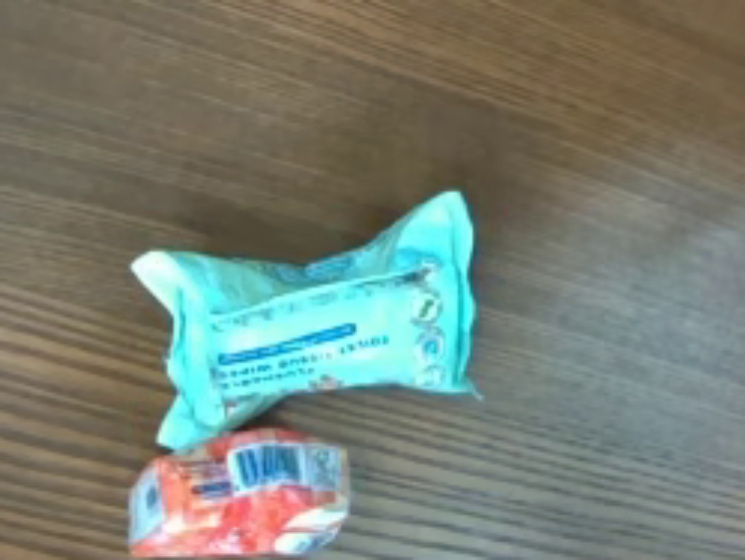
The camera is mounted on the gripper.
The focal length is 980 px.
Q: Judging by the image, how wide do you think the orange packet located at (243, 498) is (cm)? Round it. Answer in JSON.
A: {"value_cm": 4}
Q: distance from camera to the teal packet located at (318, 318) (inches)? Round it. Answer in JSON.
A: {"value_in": 13}
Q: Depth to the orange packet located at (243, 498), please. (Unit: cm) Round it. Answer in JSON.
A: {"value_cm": 33}
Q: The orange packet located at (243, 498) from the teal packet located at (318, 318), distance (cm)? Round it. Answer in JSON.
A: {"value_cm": 7}
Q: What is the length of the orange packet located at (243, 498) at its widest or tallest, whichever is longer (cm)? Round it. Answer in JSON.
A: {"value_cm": 8}
